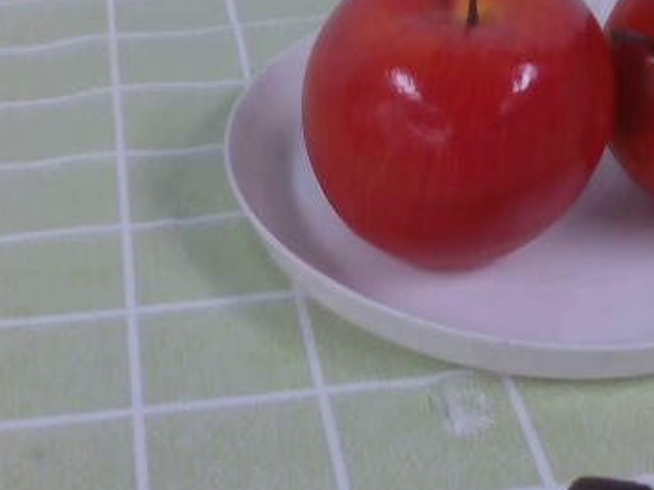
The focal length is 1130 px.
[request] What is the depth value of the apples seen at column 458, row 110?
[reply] approx. 28.3 cm
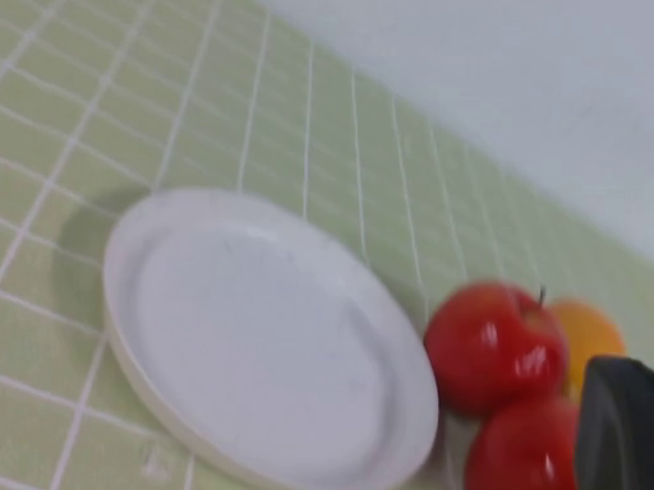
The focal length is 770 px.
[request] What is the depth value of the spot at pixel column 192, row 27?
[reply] approx. 59.2 cm
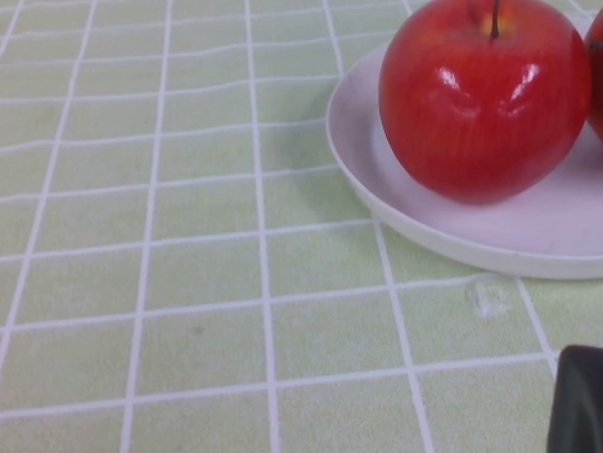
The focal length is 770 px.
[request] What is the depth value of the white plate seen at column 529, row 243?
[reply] approx. 30.1 cm
